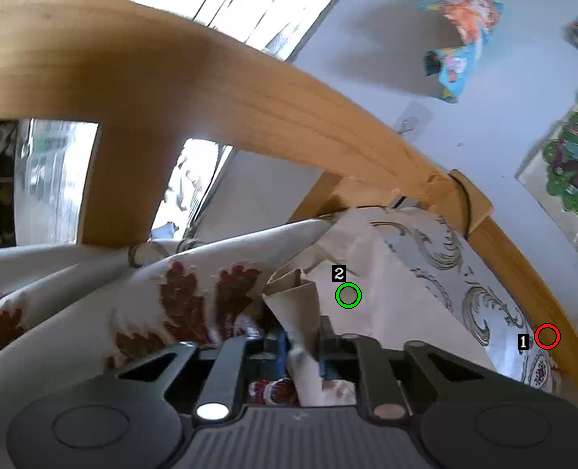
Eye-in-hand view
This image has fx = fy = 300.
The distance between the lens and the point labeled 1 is 337 mm.
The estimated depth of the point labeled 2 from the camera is 169 mm.
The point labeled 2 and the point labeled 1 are 444 mm apart.
